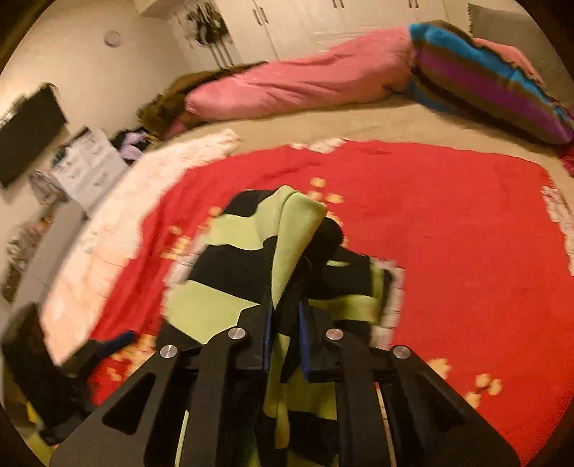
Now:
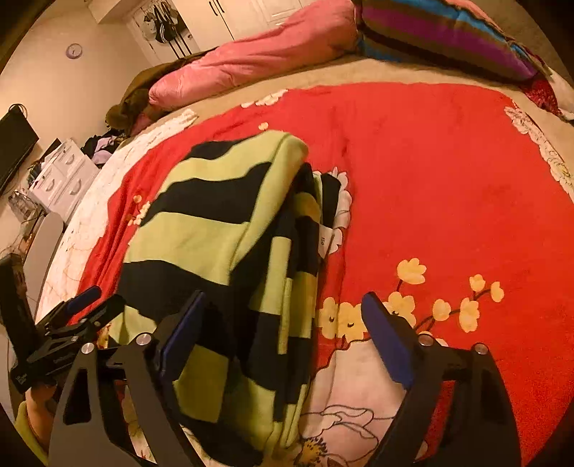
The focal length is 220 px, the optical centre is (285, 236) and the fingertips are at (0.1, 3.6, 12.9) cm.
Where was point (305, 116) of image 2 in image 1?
[361, 178]
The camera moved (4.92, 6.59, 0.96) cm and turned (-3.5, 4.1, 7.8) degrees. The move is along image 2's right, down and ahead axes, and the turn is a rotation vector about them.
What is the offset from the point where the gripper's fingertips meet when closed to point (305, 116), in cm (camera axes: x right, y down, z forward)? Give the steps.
Match in image 1: (361, 178)
Lens distortion: too large to triangulate
Depth by eye ≈ 29.2 cm
Right of the camera ≈ 2.9 cm
Down from the camera ≈ -17.7 cm
From the fingertips = (right, down, depth) − fingertips = (2.9, -17.7, 29.2) − (0.1, 3.6, 12.9) = (2.8, -21.3, 16.3) cm
Between the fingers? no
